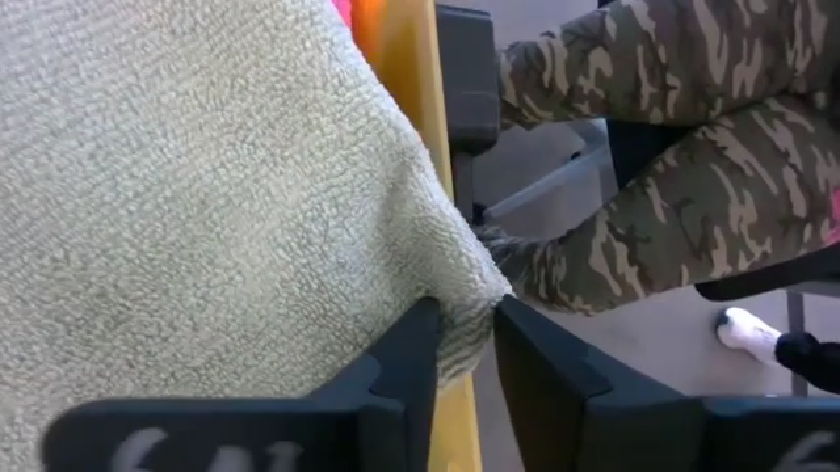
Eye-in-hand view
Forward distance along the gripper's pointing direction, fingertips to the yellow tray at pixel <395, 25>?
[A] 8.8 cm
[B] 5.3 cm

B

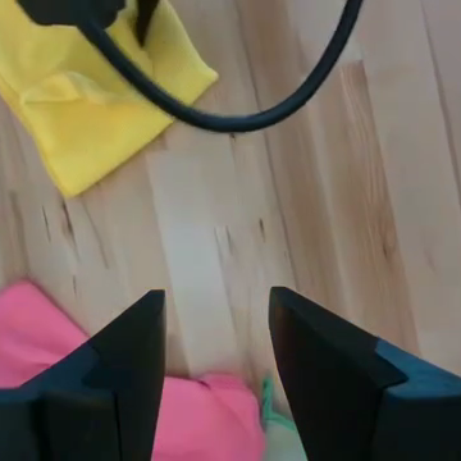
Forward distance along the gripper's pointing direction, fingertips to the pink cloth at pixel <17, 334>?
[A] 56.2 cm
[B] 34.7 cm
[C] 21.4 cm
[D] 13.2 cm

C

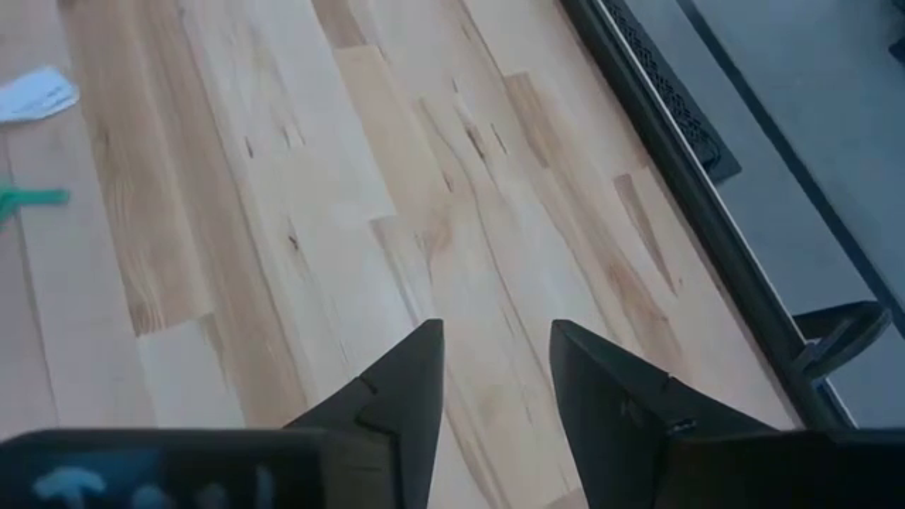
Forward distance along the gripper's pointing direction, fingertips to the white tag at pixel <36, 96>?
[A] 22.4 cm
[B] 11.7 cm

A

